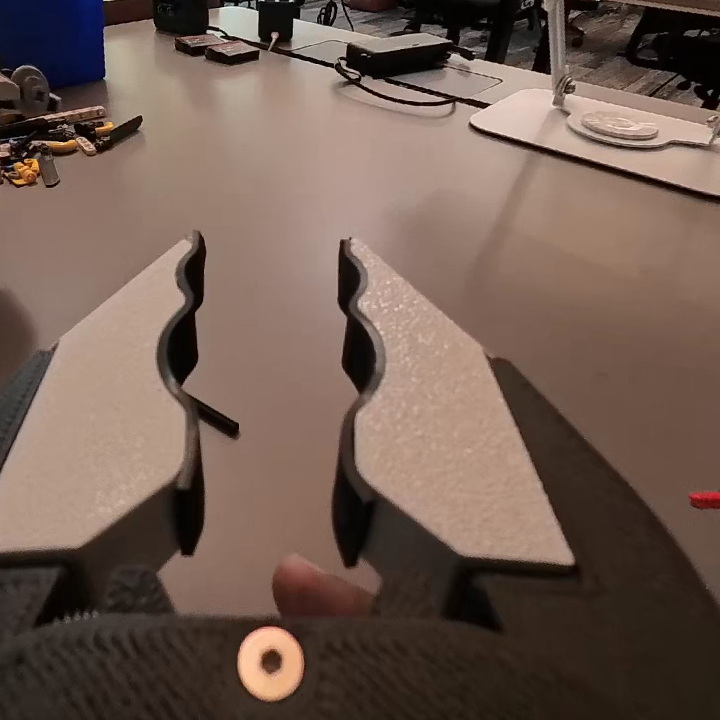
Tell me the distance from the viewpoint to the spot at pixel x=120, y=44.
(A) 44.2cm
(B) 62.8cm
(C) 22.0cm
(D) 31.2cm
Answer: B
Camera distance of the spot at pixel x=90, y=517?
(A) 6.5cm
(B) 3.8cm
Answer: A
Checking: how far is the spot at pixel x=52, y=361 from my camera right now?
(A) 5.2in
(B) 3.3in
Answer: B
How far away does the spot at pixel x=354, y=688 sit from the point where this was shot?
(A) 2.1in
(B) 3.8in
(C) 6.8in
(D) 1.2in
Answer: A
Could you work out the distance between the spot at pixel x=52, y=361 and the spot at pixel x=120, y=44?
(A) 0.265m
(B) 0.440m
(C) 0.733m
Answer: C
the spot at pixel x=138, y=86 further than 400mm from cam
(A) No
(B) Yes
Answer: B
